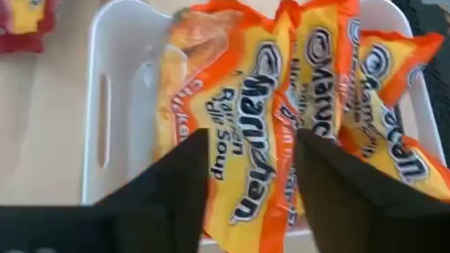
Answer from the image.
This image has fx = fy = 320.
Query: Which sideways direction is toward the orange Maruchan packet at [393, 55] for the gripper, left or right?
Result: right
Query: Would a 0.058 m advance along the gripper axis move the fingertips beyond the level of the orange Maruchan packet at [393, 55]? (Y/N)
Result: N
